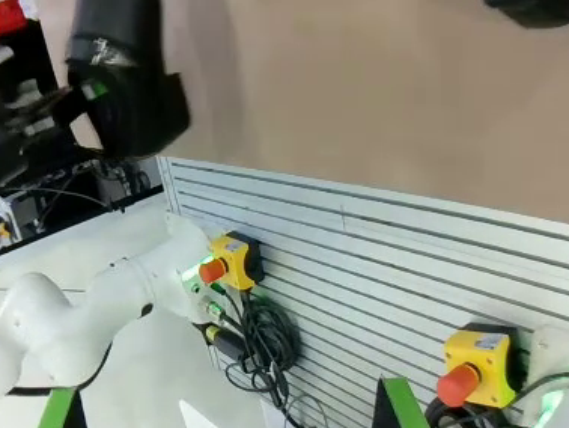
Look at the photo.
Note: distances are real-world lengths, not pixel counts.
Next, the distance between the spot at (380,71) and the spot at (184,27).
Approx. 28.6 cm

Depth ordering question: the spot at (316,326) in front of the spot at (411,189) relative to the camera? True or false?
False

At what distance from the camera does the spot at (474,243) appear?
Approx. 59.3 cm

